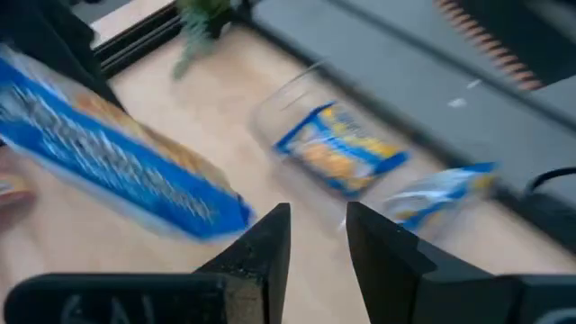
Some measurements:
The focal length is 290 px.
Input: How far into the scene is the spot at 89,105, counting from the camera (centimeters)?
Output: 16.3 centimeters
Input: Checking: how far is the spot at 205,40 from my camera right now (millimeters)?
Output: 546 millimeters
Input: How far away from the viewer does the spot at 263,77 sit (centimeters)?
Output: 51.7 centimeters
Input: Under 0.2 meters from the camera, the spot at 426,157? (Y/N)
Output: N
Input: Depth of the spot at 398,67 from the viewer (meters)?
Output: 0.502 meters
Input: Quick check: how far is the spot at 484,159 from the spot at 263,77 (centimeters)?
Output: 37.0 centimeters
